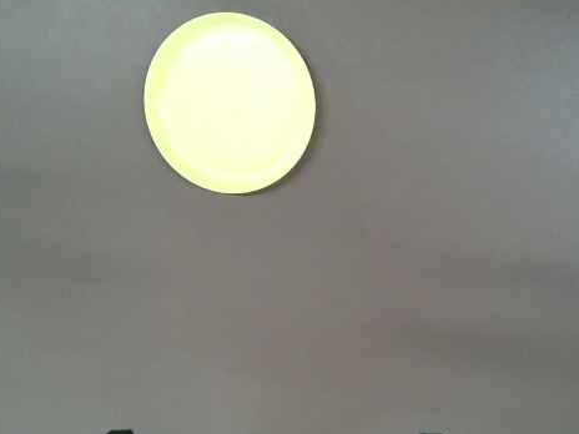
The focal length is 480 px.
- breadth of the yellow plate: 184 mm
